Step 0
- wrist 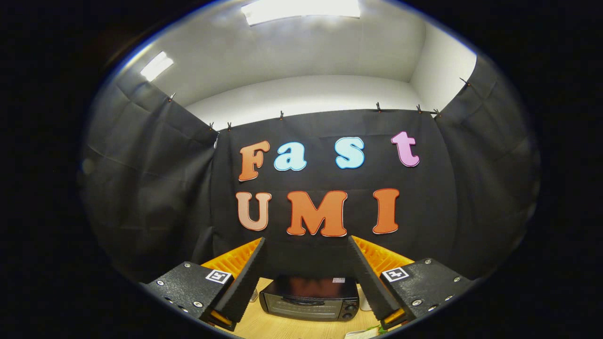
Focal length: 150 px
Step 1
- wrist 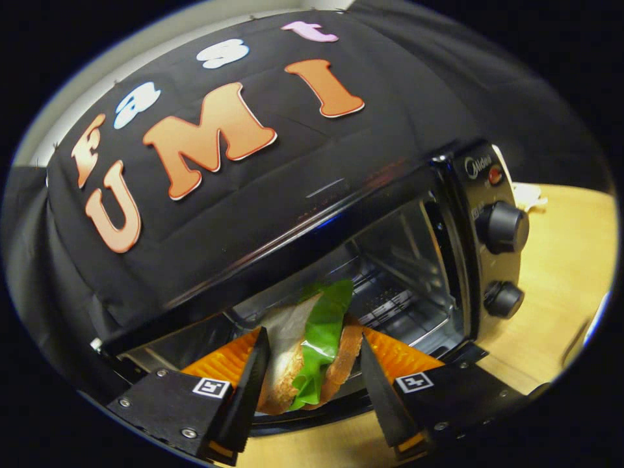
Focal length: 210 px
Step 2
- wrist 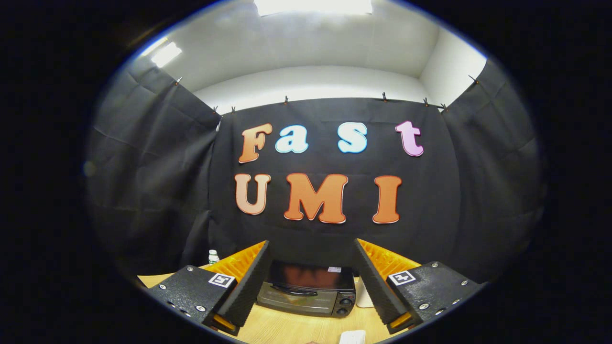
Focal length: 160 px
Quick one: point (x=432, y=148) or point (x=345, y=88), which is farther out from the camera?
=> point (x=345, y=88)
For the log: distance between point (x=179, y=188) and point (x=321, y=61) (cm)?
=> 267.3cm
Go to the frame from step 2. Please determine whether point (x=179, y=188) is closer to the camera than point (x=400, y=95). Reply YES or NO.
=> YES
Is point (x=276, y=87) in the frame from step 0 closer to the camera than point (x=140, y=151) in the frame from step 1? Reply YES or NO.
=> NO
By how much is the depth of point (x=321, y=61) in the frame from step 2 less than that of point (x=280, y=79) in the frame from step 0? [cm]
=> 34.6cm
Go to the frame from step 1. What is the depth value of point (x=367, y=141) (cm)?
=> 52.0cm
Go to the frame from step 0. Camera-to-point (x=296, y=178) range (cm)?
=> 91.2cm
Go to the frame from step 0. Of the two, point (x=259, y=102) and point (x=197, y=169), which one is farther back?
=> point (x=259, y=102)
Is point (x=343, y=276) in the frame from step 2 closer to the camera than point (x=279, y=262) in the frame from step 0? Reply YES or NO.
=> YES
